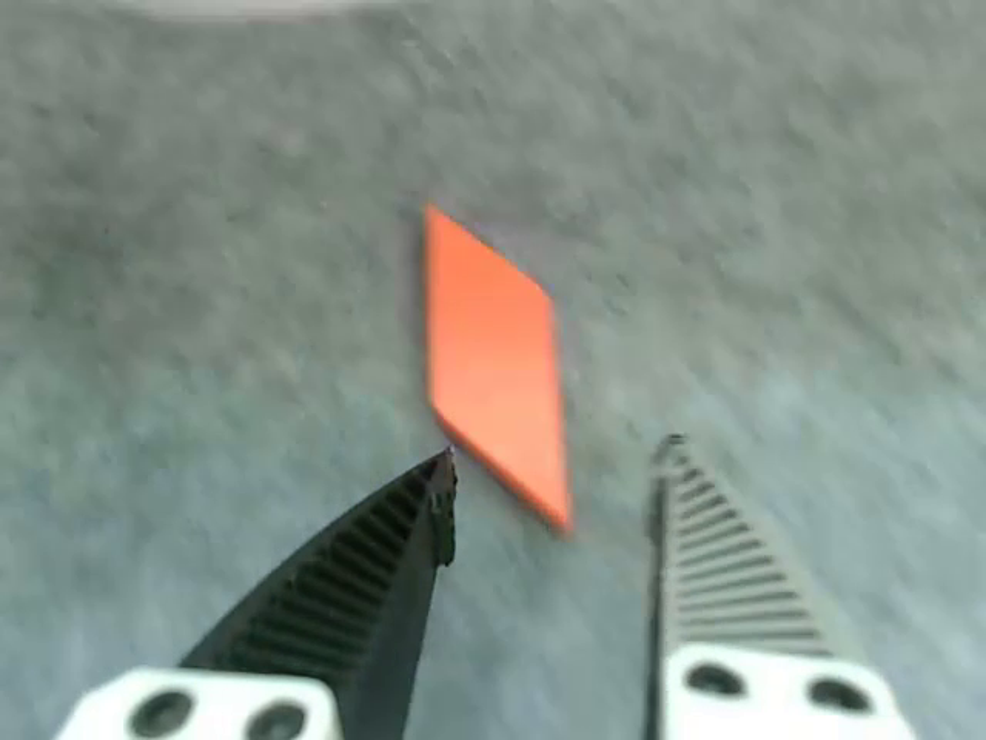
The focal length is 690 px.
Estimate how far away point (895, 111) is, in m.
0.175
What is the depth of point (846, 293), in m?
0.157
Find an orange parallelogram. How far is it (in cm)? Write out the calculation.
Position in the image: (493, 364)
Endpoints: (426, 374), (558, 363)
Size in pixels = √((558 − 426)² + (374 − 363)²) = 132 px
True size ≈ 2.8 cm
Distance = focal length × true size ÷ size in pixels = 690 × 2.8 ÷ 132 = 14.6 cm
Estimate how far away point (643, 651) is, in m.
0.132
